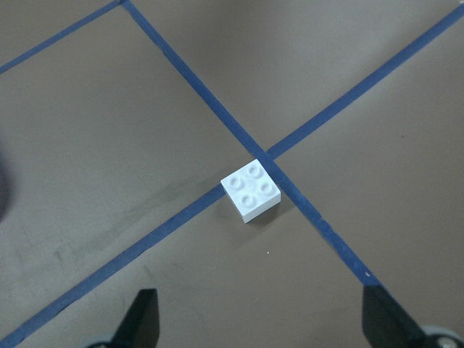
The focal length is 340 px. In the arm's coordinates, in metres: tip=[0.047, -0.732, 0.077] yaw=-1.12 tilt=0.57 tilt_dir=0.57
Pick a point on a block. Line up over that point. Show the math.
Block: at (250, 188)
Spot straight below the gripper: (262, 309)
Error right in the image ≈ -0.003 m
Error up in the image ≈ 0.078 m
Image right, in the arm's axes = (cos(yaw), sin(yaw)) = (cos(-1.12), sin(-1.12)) = (0.436, -0.900)
Image up, in the arm's axes = (-sin(yaw), cos(yaw)) = (0.900, 0.436)
Move = error right * image right + error up * image up = -0.003 * (0.436, -0.900) + 0.078 * (0.900, 0.436) = (0.069, 0.037) m
Target = tip + move = (0.047, -0.732) + (0.069, 0.037) = (0.116, -0.695) m
Length of the move = sqrt(0.069^2 + 0.037^2) = 0.078 m
Lined up already (within 0.02 m)? 0.078 >= 0.02, so no
